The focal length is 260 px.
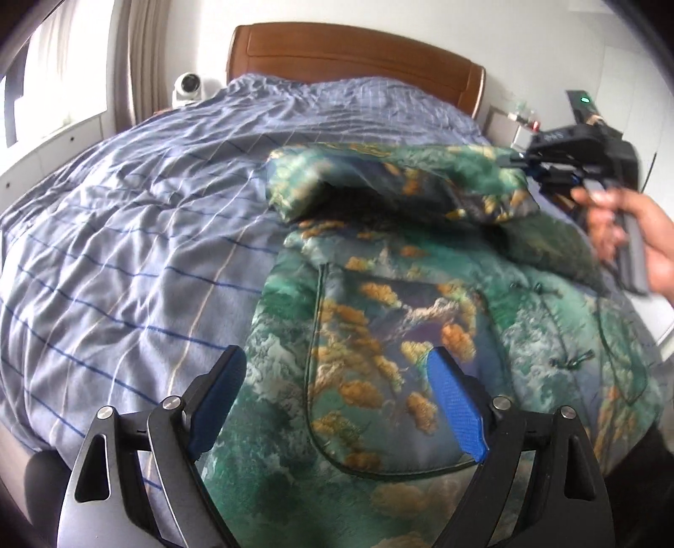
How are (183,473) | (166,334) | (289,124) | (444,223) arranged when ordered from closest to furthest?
(183,473)
(166,334)
(444,223)
(289,124)

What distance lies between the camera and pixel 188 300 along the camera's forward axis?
16.9 centimetres

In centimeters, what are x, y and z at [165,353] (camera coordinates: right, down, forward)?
(-11.2, 4.9, 14.0)

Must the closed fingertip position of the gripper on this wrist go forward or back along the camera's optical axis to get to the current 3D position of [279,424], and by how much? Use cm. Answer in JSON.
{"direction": "back", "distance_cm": 2.7}

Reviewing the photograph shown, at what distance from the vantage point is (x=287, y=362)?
129 millimetres

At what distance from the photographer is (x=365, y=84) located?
1.189 meters

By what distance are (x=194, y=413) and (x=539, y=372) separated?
0.216 meters

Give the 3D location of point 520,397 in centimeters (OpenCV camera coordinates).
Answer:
(12.7, 8.2, 13.2)

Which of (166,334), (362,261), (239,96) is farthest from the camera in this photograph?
(239,96)

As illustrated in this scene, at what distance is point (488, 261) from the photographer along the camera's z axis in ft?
0.791

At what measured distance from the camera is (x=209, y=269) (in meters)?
0.194

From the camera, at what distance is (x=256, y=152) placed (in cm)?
39.9

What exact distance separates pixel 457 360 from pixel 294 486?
120 mm

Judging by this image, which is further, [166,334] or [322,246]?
[322,246]

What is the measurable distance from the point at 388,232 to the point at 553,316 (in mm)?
199

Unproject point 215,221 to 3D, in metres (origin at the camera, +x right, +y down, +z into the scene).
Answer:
(-0.127, -0.061, 0.249)

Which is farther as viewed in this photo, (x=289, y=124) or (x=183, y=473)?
(x=289, y=124)

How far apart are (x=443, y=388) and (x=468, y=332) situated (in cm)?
8.6

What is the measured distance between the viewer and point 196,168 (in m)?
0.338

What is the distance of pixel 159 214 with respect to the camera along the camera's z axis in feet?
0.813

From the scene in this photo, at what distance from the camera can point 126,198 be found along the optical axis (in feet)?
0.884

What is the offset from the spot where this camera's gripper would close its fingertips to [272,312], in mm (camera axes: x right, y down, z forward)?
(-38, -15, 25)

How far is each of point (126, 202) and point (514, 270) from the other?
19.66 inches

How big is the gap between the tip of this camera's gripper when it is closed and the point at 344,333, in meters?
0.021

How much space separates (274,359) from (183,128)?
2.380 feet

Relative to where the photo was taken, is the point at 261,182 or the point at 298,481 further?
the point at 261,182

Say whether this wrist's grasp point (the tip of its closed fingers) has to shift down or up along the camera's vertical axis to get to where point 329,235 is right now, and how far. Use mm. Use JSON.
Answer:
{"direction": "up", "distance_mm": 73}
